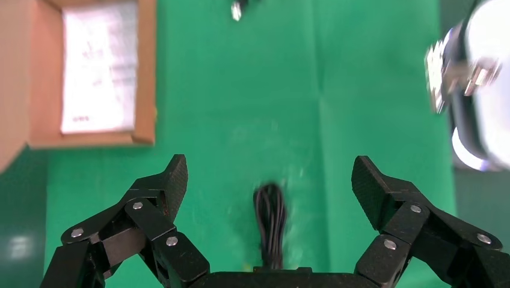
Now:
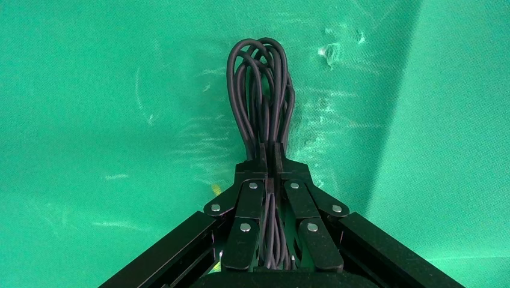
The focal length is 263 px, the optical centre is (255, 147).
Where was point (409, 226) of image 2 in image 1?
hidden
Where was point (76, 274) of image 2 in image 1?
out of view
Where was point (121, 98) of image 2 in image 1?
[190, 213]
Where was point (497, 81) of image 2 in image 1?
[384, 166]
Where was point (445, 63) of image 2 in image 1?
hidden
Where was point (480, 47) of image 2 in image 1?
[369, 151]
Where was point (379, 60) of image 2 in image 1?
[318, 168]
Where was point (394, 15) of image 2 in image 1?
[319, 145]
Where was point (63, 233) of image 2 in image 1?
out of view
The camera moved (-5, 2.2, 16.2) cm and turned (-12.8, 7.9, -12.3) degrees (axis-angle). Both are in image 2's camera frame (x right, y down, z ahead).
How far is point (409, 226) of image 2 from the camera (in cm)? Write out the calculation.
In image 1: hidden, so can't triangulate
Estimated depth ≈ 19.6 cm
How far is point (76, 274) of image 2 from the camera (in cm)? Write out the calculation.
In image 1: out of view, so can't triangulate
Estimated depth ≈ 22.9 cm
